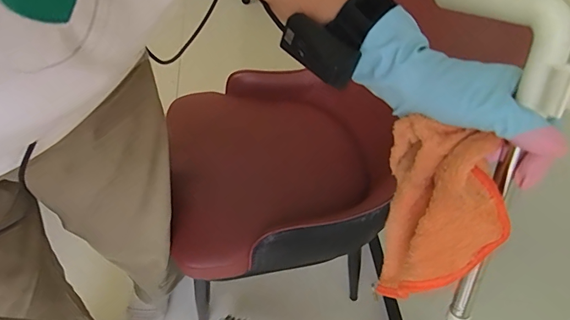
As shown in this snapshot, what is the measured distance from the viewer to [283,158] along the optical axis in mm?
977

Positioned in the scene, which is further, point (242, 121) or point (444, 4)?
point (242, 121)

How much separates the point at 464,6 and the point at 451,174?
14.6cm

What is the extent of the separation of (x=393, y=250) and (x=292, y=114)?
64.6 centimetres

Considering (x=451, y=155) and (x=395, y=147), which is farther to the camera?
(x=395, y=147)

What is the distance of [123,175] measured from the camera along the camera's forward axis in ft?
1.784

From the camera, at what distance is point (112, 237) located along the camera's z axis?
2.128 feet

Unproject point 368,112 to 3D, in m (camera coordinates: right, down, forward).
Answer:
(0.186, -0.106, 0.882)

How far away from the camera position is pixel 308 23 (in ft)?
1.054

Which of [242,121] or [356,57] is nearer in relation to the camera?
[356,57]

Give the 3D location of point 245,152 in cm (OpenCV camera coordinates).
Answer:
(-9.8, -1.9, 98.9)

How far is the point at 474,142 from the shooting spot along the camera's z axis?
0.978 ft

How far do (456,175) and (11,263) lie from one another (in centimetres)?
56.5

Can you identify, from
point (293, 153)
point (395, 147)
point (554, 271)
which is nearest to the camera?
point (395, 147)

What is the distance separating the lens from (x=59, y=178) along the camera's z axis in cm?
47.0

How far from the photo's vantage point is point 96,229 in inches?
24.57

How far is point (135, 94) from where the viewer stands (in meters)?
0.482

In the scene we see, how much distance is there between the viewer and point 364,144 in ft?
2.985

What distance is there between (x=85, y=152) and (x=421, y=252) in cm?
36.7

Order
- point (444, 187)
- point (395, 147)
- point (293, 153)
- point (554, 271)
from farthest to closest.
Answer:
point (293, 153)
point (554, 271)
point (395, 147)
point (444, 187)

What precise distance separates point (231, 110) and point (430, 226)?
2.520 feet

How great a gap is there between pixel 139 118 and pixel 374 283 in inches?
38.39

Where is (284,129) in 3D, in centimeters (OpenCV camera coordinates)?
(-0.2, -7.6, 99.1)
